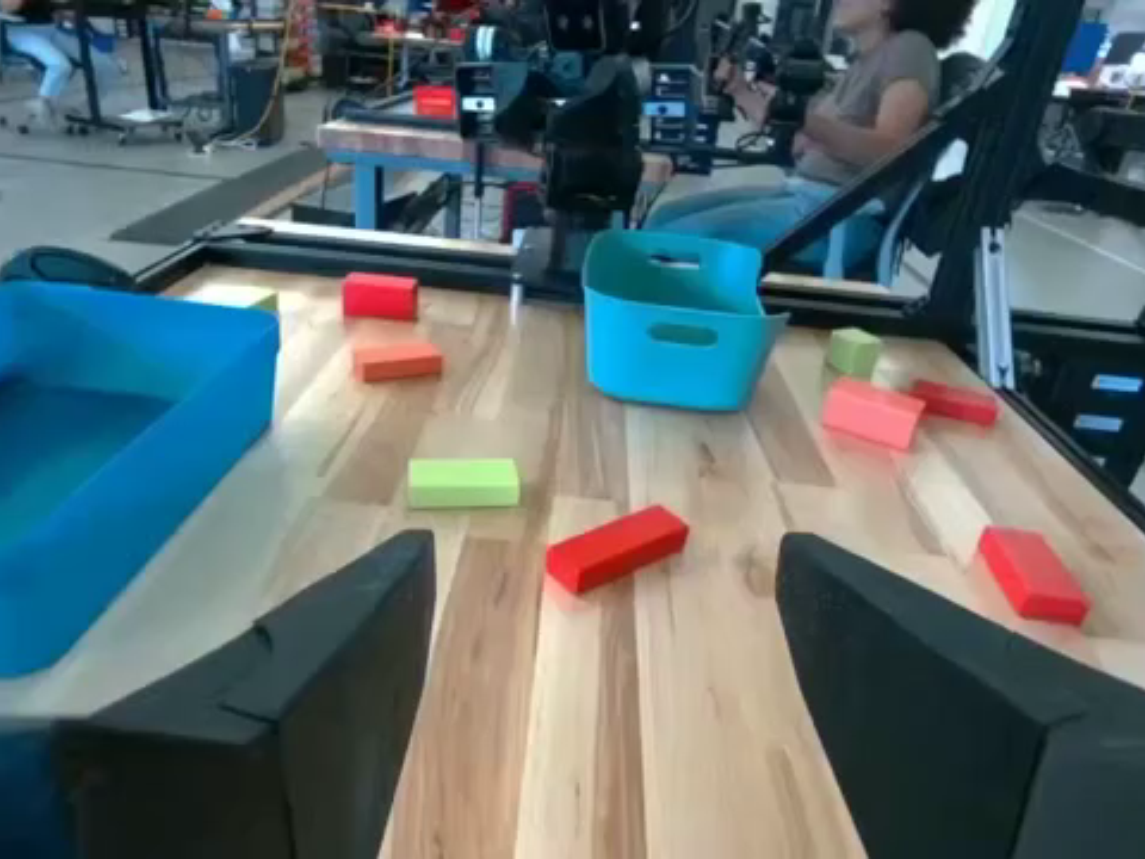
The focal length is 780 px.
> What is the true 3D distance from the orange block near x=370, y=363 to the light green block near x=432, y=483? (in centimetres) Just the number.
16.6
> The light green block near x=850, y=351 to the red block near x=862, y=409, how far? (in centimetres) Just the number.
11.5
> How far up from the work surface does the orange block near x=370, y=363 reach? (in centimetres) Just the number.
1.6
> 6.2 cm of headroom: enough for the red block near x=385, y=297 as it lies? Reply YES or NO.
YES.
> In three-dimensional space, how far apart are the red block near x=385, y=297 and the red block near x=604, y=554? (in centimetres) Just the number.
37.2
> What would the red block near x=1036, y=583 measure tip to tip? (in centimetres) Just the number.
5.8
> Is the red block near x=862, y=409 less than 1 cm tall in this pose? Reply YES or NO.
NO.
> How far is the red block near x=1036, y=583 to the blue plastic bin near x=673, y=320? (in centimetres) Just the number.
25.9
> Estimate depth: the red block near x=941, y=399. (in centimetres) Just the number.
59.9
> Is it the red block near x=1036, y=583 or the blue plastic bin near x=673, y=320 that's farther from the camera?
blue plastic bin
